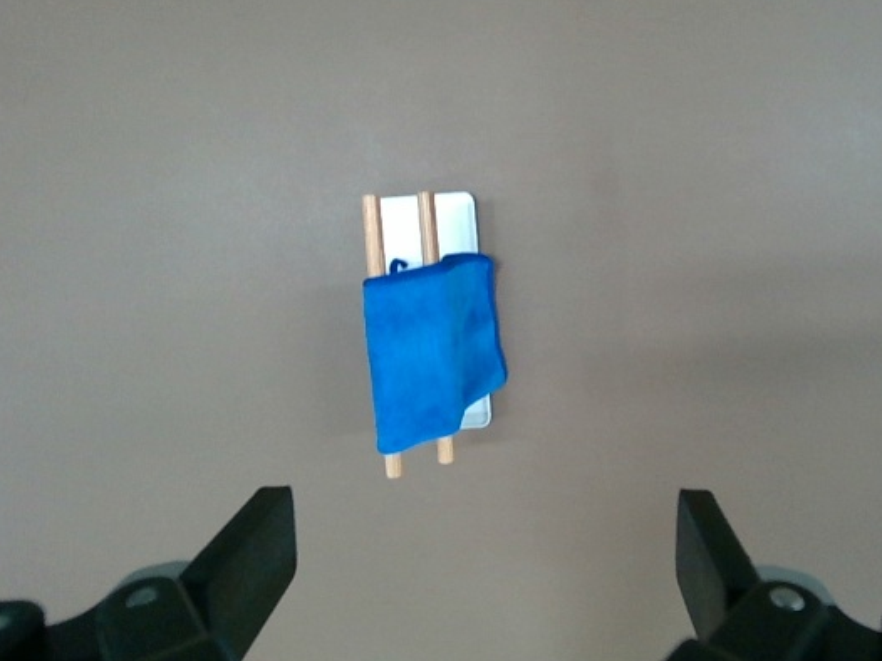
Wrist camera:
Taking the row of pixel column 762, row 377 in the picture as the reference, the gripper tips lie below it.
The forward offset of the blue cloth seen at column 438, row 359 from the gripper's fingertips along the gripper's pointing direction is 395 millimeters.
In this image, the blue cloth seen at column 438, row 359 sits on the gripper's left.
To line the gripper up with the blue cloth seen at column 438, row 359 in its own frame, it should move 66 millimeters left and 38 millimeters down.
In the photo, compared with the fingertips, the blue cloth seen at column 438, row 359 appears higher.
